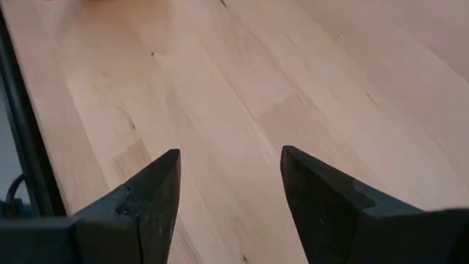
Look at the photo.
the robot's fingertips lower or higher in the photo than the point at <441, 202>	higher
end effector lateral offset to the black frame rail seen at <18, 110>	21 cm left
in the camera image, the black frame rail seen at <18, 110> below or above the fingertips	above
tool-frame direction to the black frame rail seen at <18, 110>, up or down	down
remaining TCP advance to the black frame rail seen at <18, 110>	18 cm
